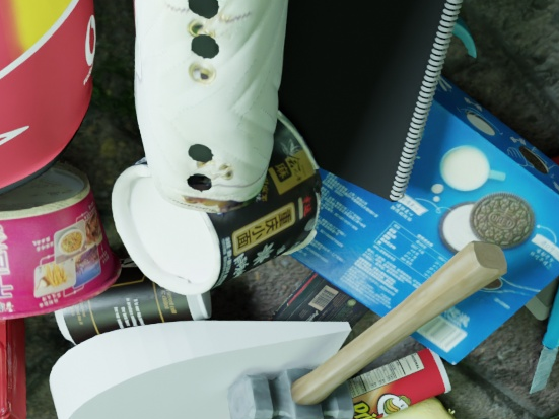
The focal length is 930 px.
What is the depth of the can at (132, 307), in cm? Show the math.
Edges: (56, 321), (208, 292)
Real span ≈ 14.0 cm
Span in the image = √((208 - 56)² + (321 - 292)²) = 155 px
Distance = focal length · real span / span in the image = 930 · 14.0 / 155 = 84.0 cm
